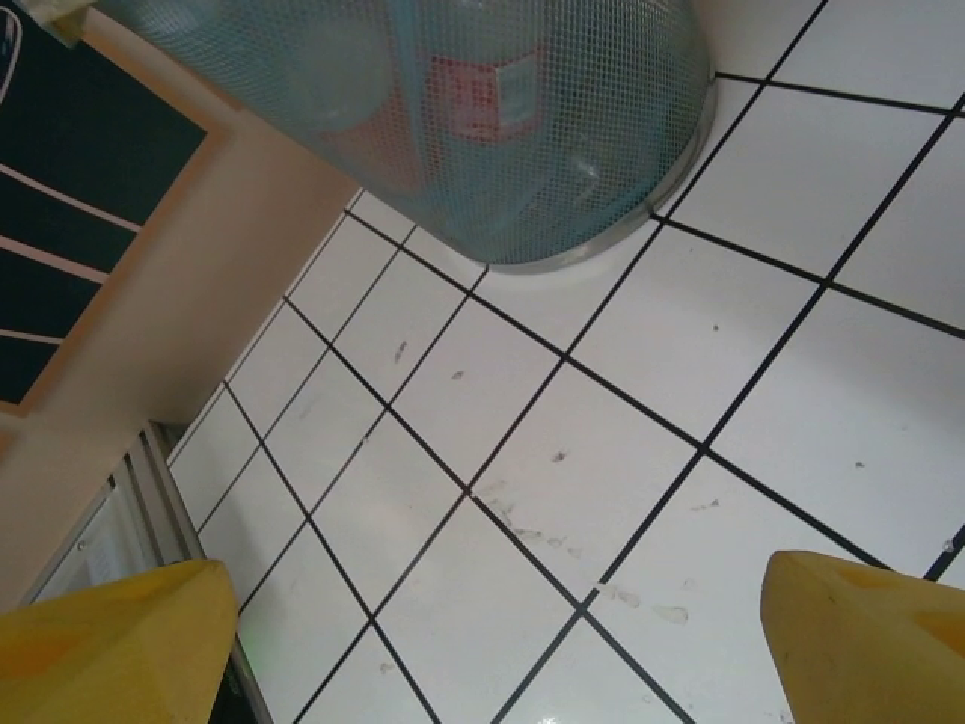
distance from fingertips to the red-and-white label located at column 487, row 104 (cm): 23
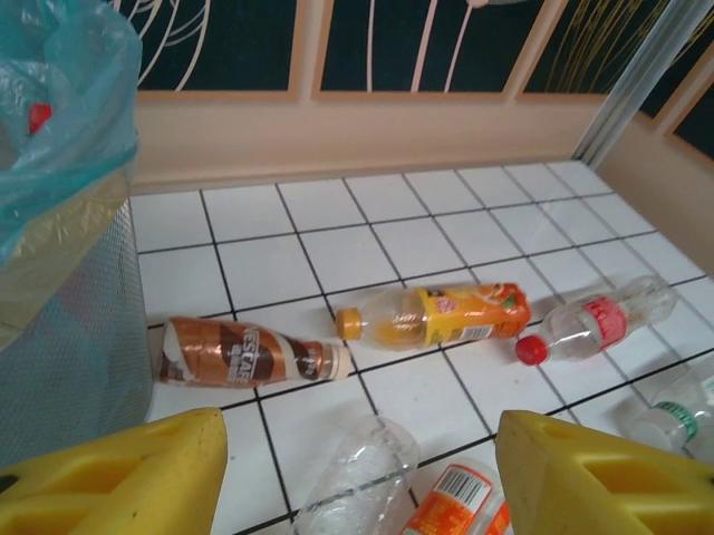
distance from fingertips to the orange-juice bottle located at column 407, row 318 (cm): 34
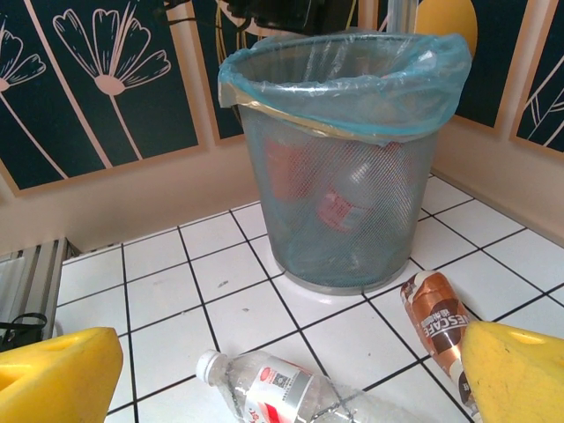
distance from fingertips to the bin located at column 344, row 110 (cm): 25
